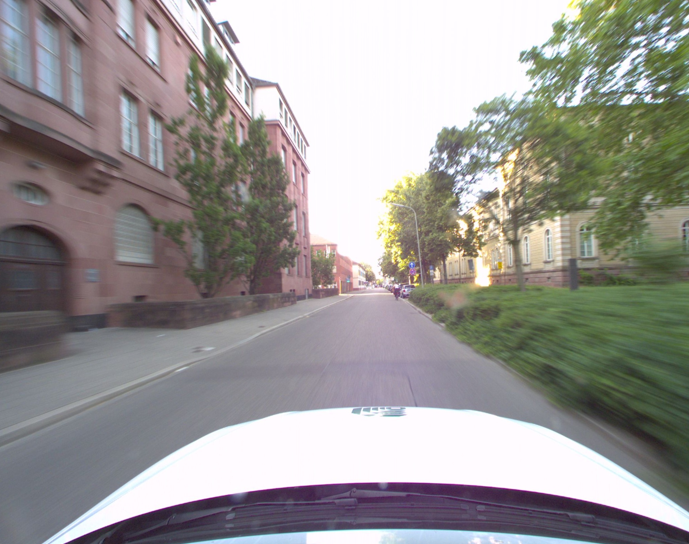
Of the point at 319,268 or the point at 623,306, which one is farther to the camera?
the point at 319,268

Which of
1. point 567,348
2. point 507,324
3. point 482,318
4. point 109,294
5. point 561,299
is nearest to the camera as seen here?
point 567,348

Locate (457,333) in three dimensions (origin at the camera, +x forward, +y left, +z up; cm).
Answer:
(902, -325, -172)

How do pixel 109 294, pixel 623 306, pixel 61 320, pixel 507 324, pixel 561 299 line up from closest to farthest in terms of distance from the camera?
pixel 623 306 < pixel 561 299 < pixel 507 324 < pixel 61 320 < pixel 109 294

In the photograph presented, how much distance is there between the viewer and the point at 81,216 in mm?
11981

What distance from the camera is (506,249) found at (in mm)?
44855

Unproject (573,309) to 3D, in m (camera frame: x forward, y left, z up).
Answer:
(4.87, -3.63, -0.58)

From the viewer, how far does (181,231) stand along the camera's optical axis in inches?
575

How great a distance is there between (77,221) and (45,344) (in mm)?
6071

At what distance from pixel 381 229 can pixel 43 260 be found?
4784cm

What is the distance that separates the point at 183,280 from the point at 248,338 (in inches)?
319

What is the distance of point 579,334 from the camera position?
4032 millimetres

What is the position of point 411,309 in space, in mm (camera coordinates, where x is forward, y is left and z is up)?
(20737, -4379, -2368)

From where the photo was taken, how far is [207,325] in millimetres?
13574

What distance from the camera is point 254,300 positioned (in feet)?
60.8

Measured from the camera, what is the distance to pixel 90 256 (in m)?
12.2

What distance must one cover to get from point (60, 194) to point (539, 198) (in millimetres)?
15355

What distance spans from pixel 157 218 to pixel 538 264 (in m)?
36.8

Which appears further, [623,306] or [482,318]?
[482,318]

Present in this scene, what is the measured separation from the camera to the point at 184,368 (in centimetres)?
712

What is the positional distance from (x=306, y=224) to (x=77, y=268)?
2671 centimetres

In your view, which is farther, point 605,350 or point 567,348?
point 567,348

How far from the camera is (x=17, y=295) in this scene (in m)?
10.2
